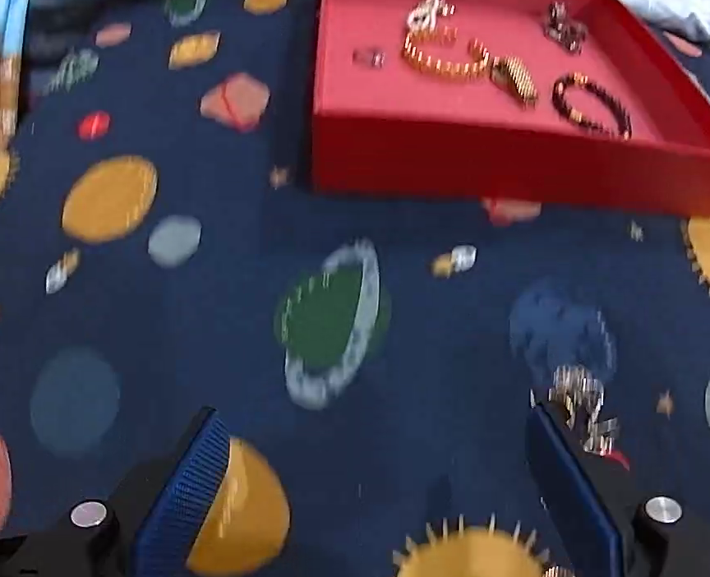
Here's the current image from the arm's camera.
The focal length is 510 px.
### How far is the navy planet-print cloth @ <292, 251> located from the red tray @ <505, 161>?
10.4 centimeters

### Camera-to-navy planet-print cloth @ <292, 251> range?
21.8 centimeters

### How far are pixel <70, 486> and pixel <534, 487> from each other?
17.0 centimeters

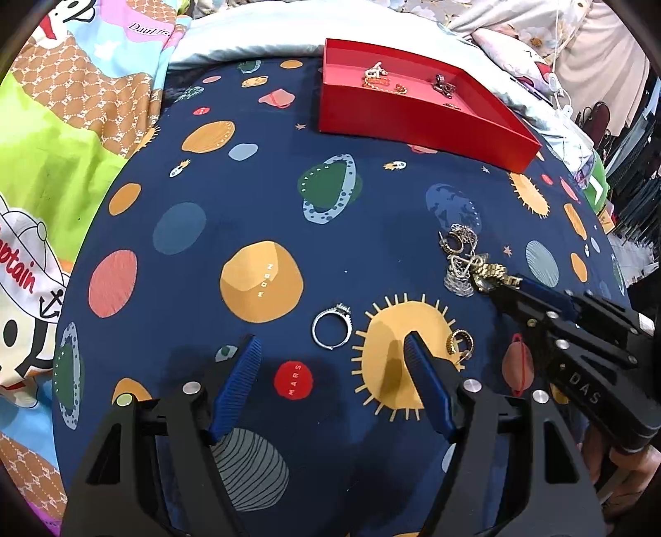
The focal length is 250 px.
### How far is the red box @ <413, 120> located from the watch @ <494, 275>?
14.3 centimeters

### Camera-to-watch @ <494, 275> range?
14.3 centimeters

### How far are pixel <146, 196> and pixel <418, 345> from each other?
21.1 centimeters

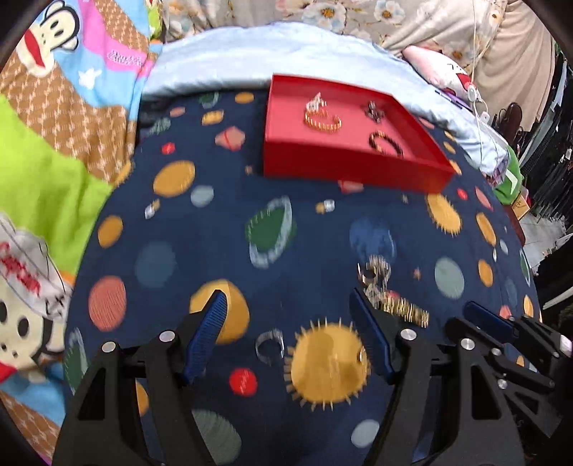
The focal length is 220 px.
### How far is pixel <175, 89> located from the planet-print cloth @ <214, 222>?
32.6 centimeters

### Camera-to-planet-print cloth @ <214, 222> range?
19.6 centimeters

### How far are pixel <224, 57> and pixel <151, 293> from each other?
55.2 centimeters

